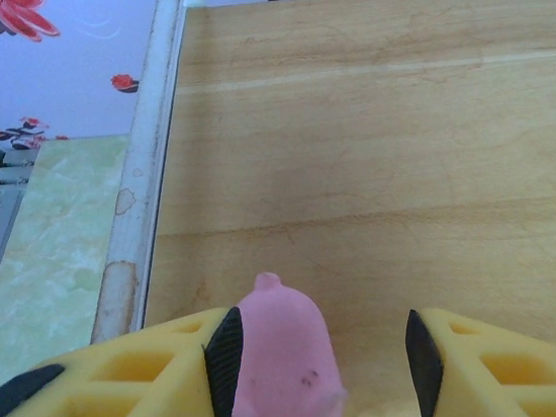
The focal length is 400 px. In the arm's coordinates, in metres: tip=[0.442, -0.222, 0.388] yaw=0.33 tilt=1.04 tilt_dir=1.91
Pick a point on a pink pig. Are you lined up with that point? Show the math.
Pink pig: at (290, 378)
Where the gripper would land if lowered straight down: (327, 325)
Offset right in the image ≈ -0.010 m
Offset up in the image ≈ -0.014 m
Image right, in the arm's axes = (cos(yaw), sin(yaw)) = (cos(0.33), sin(0.33)) = (0.946, 0.324)
Image up, in the arm's axes = (-sin(yaw), cos(yaw)) = (-0.324, 0.946)
Move = offset right × image right + offset up × image up = -0.010 × (0.946, 0.324) + (-0.014) × (-0.324, 0.946) = (-0.005, -0.016) m
New position = tip + move = (0.442, -0.222) + (-0.005, -0.016) = (0.437, -0.238) m
Length of the move = √((-0.005)² + (-0.016)²) = 0.017 m
Lined up (within 0.02 m)? 0.017 < 0.02, so yes
